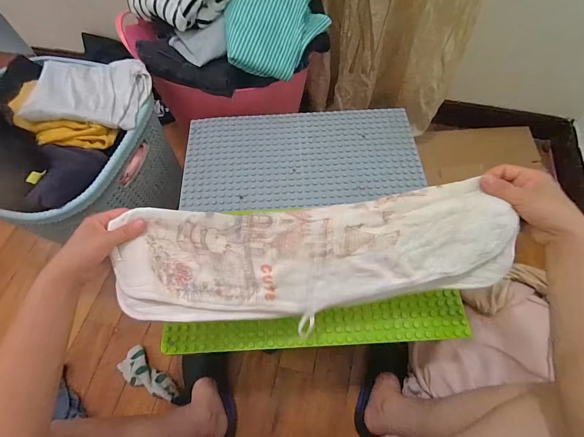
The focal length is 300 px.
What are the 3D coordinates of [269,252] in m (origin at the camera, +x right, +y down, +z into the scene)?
(-0.030, 0.045, 0.401)

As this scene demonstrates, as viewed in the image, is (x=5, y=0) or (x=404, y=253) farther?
(x=5, y=0)

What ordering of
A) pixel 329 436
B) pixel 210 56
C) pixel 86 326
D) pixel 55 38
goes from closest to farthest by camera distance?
pixel 210 56 < pixel 329 436 < pixel 86 326 < pixel 55 38

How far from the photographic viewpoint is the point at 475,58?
1.039m

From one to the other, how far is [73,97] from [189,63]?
0.240 m

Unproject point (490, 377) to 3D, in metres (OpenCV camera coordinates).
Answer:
(0.364, 0.292, 0.550)

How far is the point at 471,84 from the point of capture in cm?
107.4

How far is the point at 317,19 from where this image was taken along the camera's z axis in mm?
646

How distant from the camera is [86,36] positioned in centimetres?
102.0

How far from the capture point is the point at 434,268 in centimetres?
40.3

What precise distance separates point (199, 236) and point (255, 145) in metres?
0.326

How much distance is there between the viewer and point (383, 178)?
2.054 feet

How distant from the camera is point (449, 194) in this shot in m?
0.391

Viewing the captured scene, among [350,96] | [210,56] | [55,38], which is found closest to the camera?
[210,56]

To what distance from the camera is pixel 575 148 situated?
2.993 feet

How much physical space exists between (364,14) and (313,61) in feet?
0.619

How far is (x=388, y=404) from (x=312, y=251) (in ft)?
1.370

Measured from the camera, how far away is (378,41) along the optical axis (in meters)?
0.761

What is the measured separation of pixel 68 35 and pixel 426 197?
1455mm

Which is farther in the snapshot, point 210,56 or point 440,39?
point 440,39

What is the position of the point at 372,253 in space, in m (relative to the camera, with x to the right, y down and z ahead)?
(0.108, 0.047, 0.402)

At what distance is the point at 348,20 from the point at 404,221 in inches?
23.45

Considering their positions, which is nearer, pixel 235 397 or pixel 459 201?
pixel 459 201
